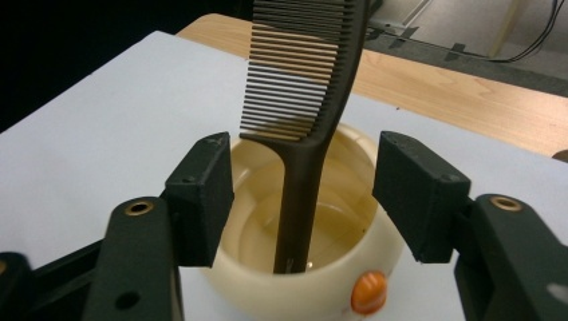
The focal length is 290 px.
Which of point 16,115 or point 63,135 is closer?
point 63,135

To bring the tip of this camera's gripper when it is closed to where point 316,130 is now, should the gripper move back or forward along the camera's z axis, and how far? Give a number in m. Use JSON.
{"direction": "forward", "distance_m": 0.028}

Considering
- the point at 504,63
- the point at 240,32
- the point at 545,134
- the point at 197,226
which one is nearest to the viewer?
the point at 197,226

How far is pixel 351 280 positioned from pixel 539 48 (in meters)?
1.655

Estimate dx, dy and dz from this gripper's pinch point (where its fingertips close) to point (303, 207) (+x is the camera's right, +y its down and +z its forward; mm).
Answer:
(1, 18, 35)

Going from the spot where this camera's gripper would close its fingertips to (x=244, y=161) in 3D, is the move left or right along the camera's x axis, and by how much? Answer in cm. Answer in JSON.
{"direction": "left", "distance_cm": 3.1}

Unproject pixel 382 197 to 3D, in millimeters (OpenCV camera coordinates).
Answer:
(34, 13, 101)

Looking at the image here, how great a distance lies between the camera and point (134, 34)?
890mm

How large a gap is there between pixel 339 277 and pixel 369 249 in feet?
0.050

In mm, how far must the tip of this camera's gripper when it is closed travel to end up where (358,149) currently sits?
42

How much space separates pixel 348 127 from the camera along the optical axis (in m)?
0.145

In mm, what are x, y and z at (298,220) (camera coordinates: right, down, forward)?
(7, 31, 149)

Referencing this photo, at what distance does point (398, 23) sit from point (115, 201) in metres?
1.686

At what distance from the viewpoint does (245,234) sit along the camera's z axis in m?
0.188

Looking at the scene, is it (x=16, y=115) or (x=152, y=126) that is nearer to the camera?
(x=152, y=126)

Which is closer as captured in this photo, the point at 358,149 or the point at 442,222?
the point at 442,222

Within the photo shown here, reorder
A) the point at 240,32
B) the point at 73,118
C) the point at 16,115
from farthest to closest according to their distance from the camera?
1. the point at 16,115
2. the point at 240,32
3. the point at 73,118

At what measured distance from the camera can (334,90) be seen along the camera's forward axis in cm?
13.4

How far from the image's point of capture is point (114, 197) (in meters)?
0.276

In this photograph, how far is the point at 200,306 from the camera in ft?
0.664

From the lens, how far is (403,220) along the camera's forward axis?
3.48 inches

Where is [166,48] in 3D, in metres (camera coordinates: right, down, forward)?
(-0.172, -0.164, 0.427)

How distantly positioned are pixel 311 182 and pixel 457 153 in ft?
0.536

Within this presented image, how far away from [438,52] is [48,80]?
1.499 meters

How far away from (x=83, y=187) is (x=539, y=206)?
15.35 inches

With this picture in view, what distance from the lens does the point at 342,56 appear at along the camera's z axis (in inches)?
5.12

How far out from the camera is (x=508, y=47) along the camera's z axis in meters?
1.286
